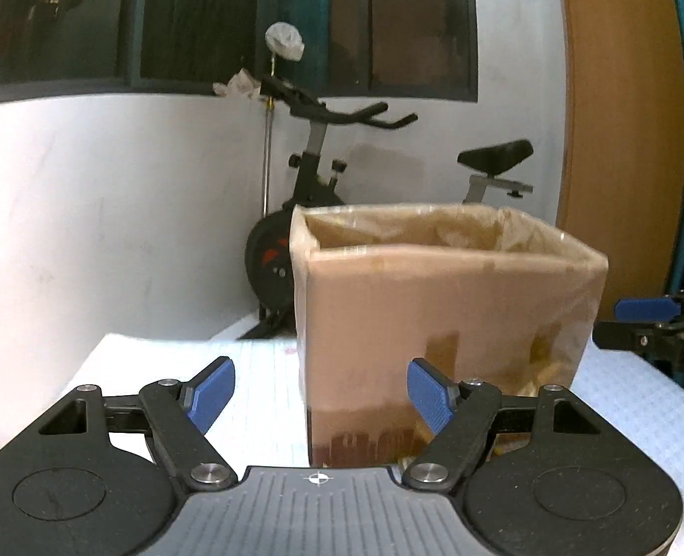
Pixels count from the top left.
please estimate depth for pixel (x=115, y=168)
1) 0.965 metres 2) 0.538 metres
1) 0.965 metres
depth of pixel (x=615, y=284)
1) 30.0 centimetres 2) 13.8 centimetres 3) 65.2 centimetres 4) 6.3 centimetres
3) 65.2 centimetres
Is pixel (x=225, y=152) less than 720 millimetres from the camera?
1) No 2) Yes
1) No
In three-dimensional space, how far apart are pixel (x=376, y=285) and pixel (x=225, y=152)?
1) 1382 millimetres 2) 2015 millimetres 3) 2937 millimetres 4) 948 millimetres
1) 1382 millimetres
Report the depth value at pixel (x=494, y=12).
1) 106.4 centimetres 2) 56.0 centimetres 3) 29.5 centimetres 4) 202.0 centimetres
1) 106.4 centimetres
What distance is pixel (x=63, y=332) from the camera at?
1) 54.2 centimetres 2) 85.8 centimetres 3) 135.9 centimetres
2) 85.8 centimetres
